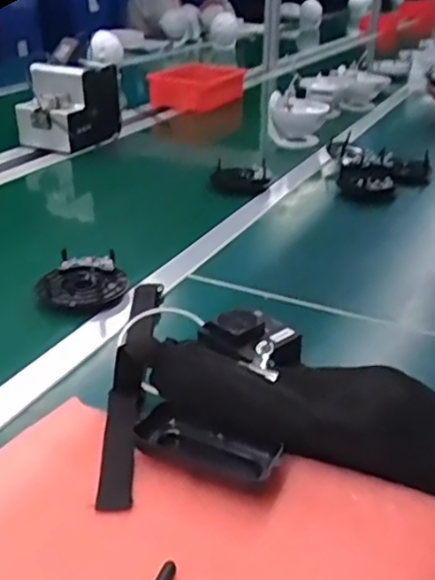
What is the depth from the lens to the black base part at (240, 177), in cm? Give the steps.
Edges: (209, 178), (271, 177)
Physical size parallel to the image plane ≈ 11.3 cm
Size in the image = √((271 − 209)² + (178 − 177)²) = 62 px
Focal length ≈ 630 px
Depth = focal length × physical size ÷ size in the image = 630 × 11.3 ÷ 62 = 114.8 cm
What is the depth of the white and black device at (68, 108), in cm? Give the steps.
Edges: (15, 108), (120, 108)
Physical size parallel to the image plane ≈ 21.8 cm
Size in the image = 120 − 15 = 105 px
Depth = focal length × physical size ÷ size in the image = 630 × 21.8 ÷ 105 = 130.8 cm
